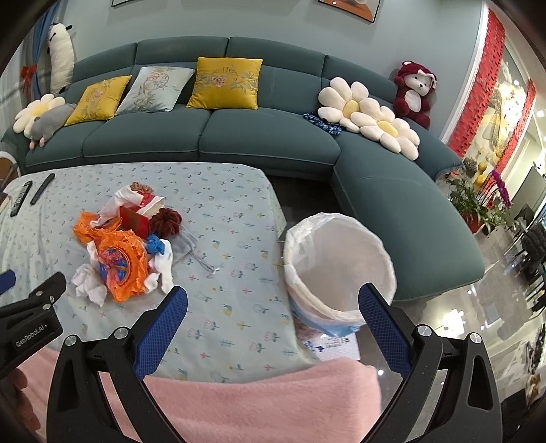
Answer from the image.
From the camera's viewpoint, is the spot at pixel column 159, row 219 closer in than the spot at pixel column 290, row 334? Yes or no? no
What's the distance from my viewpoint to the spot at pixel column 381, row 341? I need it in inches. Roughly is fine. I'd estimate 3 inches.
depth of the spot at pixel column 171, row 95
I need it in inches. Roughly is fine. The depth is 38 inches.
